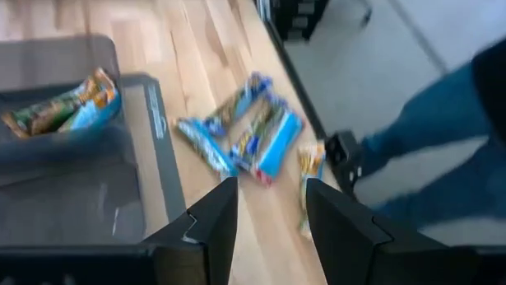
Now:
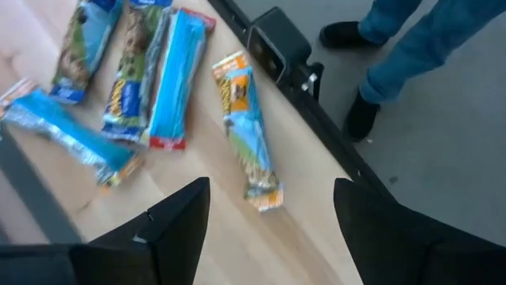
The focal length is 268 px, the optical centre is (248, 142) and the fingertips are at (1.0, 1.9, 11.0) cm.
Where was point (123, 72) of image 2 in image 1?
[253, 129]
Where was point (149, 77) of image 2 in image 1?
[263, 137]
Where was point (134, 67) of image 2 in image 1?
[259, 129]
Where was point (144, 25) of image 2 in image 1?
[271, 110]
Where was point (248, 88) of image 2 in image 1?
[319, 164]
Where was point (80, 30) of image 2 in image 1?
[238, 100]
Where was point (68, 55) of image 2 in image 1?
[226, 109]
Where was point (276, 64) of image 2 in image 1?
[340, 158]
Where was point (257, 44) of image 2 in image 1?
[332, 143]
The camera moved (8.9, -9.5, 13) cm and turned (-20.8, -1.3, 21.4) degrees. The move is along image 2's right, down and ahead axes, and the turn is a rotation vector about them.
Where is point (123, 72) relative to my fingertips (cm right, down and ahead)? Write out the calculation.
Match in image 1: (253, 129)
Lens distortion: small
Corrected for the turn = (253, 129) rotated by (20.8, 1.3, -21.4) degrees = (235, 25)
Parallax in x = 235 - 123 = 112 px
Pixels from centre = 235 - 248 = -13 px
Depth = (focal length * move right - pixels from centre * move ahead) / parallax = (268 * 8.9 - (-13) * 13) / 112 = (2385.2 - (-169)) / 112 = 2554.2 / 112 = 22.8 cm
Right of the camera = (x - centre x) * depth / focal length = (123 - 248) * 22.8 / 268 = -10.6 cm
Down from the camera = (y - centre y) * depth / focal length = (72 - 142) * 22.8 / 268 = -6.0 cm
Offset = (right, down, depth) - fingertips = (-10.6, -6.0, 22.8) - (1.0, 1.9, 11.0) = (-11.6, -7.9, 11.8) cm
Between the fingers? no
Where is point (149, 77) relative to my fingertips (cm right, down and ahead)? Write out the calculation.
Match in image 1: (263, 137)
Lens distortion: small
Corrected for the turn = (263, 137) rotated by (20.8, 1.3, -21.4) degrees = (248, 30)
Parallax in x = 248 - 149 = 99 px
Pixels from centre = 248 - 248 = 0 px
Depth = (focal length * move right - pixels from centre * move ahead) / parallax = (268 * 8.9 - 0 * 13) / 99 = (2385.2 - 0) / 99 = 2385.2 / 99 = 24.1 cm
Right of the camera = (x - centre x) * depth / focal length = (149 - 248) * 24.1 / 268 = -8.9 cm
Down from the camera = (y - centre y) * depth / focal length = (77 - 142) * 24.1 / 268 = -5.8 cm
Offset = (right, down, depth) - fingertips = (-8.9, -5.8, 24.1) - (1.0, 1.9, 11.0) = (-9.9, -7.7, 13.1) cm
Between the fingers? no
